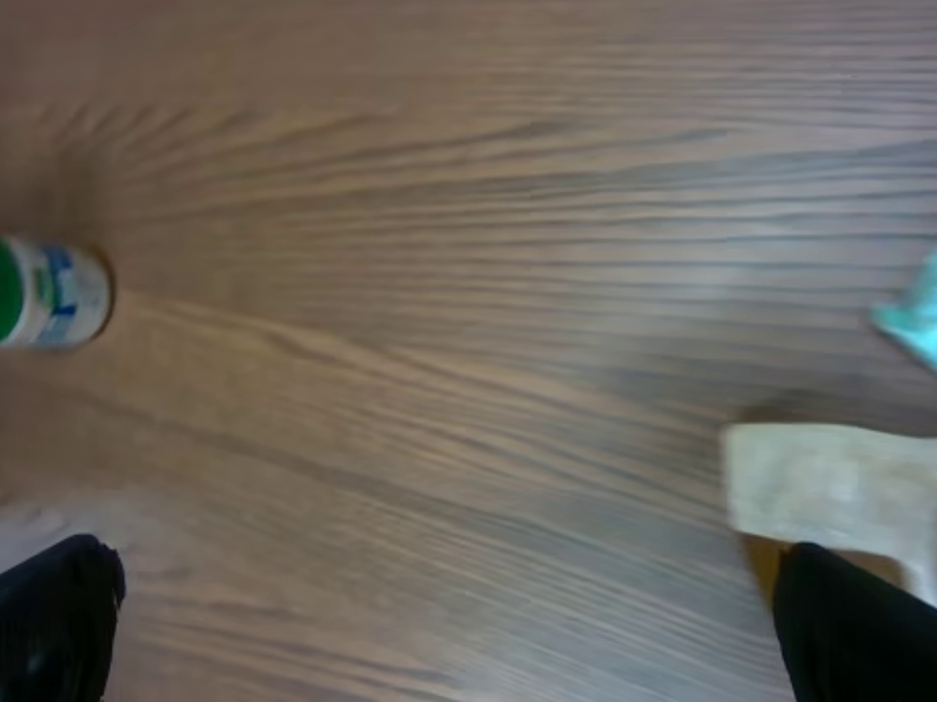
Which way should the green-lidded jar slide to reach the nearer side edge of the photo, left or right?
Left

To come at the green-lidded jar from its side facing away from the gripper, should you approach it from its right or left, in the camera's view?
Left

